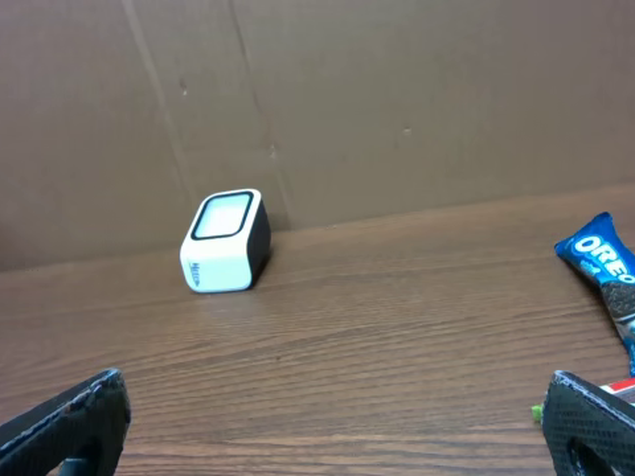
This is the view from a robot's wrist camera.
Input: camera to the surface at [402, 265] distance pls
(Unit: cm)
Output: 50.3 cm
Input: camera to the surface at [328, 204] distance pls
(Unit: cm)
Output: 66.6 cm
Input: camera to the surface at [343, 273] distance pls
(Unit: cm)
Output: 51.5 cm
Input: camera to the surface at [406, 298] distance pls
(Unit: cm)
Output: 44.1 cm
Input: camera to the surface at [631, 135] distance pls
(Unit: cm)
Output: 55.4 cm
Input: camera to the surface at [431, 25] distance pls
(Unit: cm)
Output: 54.0 cm
